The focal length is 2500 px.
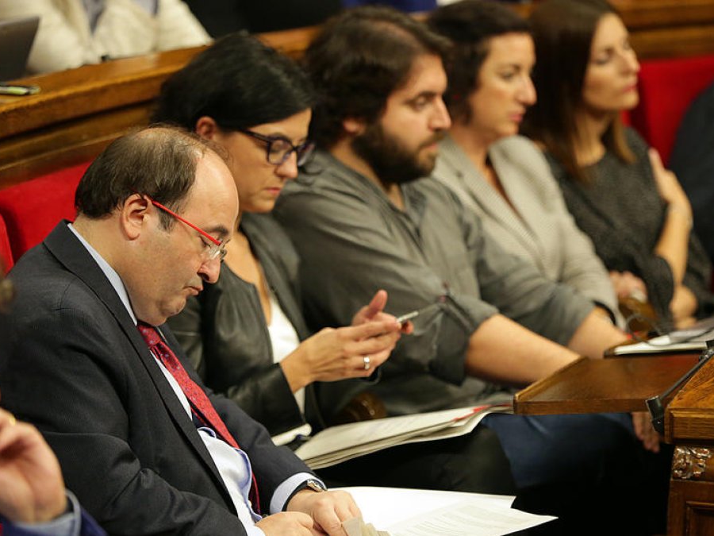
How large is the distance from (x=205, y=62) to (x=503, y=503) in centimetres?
129

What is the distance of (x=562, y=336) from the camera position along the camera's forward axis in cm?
595

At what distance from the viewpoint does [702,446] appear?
12.3ft

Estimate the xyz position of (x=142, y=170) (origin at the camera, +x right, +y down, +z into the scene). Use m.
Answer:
(-0.30, -0.14, 3.48)

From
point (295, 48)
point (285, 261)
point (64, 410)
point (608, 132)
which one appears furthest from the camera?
point (608, 132)

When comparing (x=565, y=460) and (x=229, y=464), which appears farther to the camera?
(x=565, y=460)

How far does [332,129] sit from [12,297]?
3.07m

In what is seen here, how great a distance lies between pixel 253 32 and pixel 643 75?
1321 mm

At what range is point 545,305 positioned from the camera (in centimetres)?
600

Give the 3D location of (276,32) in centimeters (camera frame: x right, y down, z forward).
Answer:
(-24, -71, 758)

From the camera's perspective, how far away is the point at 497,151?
22.4 feet

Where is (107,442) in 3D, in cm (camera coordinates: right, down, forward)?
(-32, 22, 321)

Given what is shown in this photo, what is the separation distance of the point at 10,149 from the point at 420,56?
1483 mm

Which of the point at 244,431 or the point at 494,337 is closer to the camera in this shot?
the point at 244,431

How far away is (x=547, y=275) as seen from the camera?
655 cm

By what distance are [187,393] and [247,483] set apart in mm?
204

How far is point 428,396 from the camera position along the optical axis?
214 inches

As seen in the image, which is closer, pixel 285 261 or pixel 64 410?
pixel 64 410

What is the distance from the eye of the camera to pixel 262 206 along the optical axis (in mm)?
4820

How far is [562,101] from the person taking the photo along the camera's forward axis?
723cm

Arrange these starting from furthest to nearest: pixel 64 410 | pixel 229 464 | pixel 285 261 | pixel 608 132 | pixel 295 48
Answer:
pixel 608 132 → pixel 295 48 → pixel 285 261 → pixel 229 464 → pixel 64 410

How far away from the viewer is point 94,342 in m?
3.28

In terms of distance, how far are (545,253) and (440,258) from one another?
836mm
